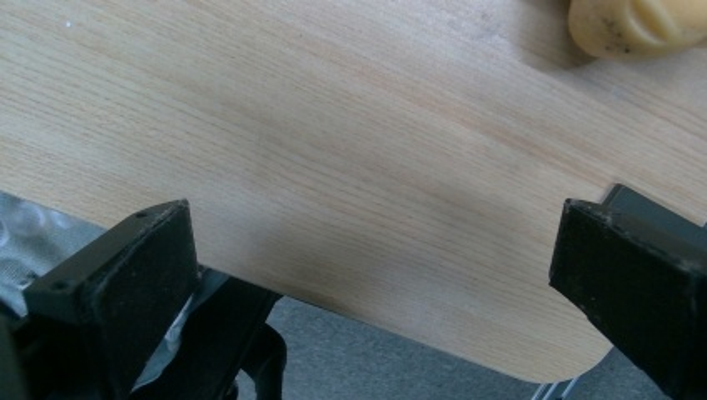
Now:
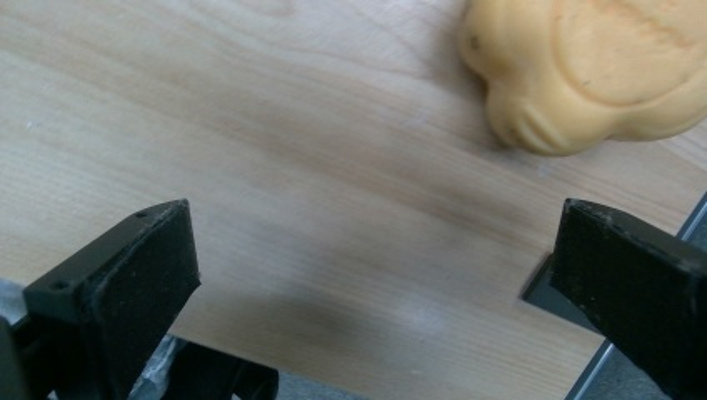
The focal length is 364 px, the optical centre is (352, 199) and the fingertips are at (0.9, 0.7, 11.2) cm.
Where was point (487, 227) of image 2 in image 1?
[553, 155]
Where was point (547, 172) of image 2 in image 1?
[620, 95]
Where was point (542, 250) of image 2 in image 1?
[607, 181]
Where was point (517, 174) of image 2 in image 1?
[589, 96]
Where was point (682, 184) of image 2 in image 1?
out of view
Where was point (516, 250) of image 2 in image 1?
[579, 180]
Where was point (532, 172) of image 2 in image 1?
[604, 95]
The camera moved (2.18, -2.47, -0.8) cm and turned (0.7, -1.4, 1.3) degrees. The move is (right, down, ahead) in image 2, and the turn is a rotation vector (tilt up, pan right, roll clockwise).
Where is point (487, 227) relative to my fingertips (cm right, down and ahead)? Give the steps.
Match in image 1: (553, 155)
Lens distortion: small
With the camera's turn undone = (553, 155) rotated by (-0.7, 1.4, -1.3) degrees = (563, 154)
Parallax in x = 563 - 487 = 76 px
Pixels from centre = 563 - 352 = 211 px
Depth = (focal length · move right - pixels from centre · move ahead) / parallax = (364 · 2.18 - 211 · (-0.8)) / 76 = (793.52 - (-168.8)) / 76 = 962.32 / 76 = 12.7 cm
Right of the camera = (x - centre x) · depth / focal length = (487 - 352) · 12.7 / 364 = 4.7 cm
Down from the camera = (y - centre y) · depth / focal length = (227 - 199) · 12.7 / 364 = 1.0 cm
Offset = (right, down, depth) - fingertips = (4.7, 1.0, 12.7) - (0.9, 0.7, 11.2) = (3.8, 0.3, 1.5) cm
Is that point where the fingertips would close? maybe
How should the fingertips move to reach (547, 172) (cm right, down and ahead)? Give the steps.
Match in image 1: (620, 95)
Lens distortion: small
With the camera's turn undone = (620, 95) rotated by (-0.7, 1.4, -1.3) degrees = (631, 92)
Parallax in x = 631 - 547 = 84 px
Pixels from centre = 631 - 352 = 279 px
Depth = (focal length · move right - pixels from centre · move ahead) / parallax = (364 · 2.18 - 279 · (-0.8)) / 84 = (793.52 - (-223.2)) / 84 = 1016.72 / 84 = 12.1 cm
Right of the camera = (x - centre x) · depth / focal length = (547 - 352) · 12.1 / 364 = 6.5 cm
Down from the camera = (y - centre y) · depth / focal length = (172 - 199) · 12.1 / 364 = -0.9 cm
Offset = (right, down, depth) - fingertips = (6.5, -0.9, 12.1) - (0.9, 0.7, 11.2) = (5.6, -1.6, 0.9) cm
Is that point where the fingertips would close? no
